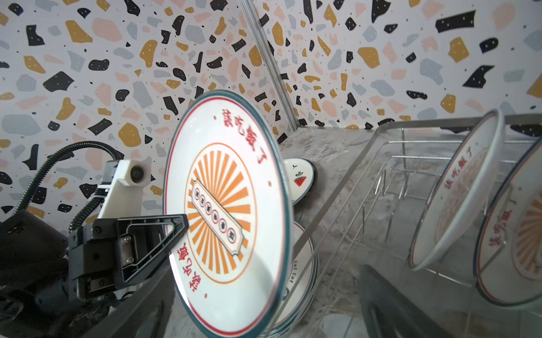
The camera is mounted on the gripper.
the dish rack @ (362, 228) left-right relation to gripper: Right.
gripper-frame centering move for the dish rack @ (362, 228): Right: 17 cm, then down: 16 cm.
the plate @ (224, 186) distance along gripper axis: 7 cm.
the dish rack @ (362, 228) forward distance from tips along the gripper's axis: 19 cm.
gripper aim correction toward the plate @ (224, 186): Left: 3 cm, then up: 0 cm.
